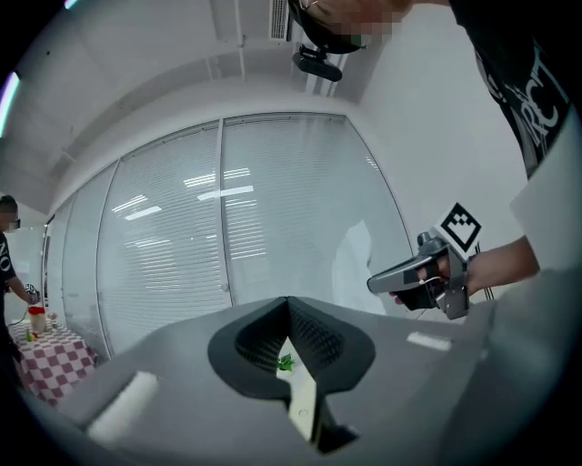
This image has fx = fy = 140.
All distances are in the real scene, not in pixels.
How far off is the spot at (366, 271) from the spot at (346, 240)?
19.3 cm

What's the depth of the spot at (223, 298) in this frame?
55.6 cm

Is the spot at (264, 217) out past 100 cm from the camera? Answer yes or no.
No

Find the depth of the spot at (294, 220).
69.0 cm

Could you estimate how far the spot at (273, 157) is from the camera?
79.0 cm

